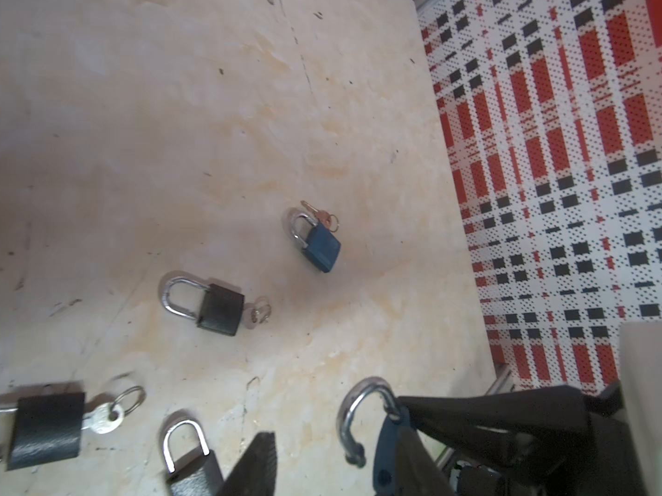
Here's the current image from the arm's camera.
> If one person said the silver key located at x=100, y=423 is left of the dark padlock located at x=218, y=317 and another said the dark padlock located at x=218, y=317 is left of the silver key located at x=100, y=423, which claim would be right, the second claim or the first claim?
the first claim
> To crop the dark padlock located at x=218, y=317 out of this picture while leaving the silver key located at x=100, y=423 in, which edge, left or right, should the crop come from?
right
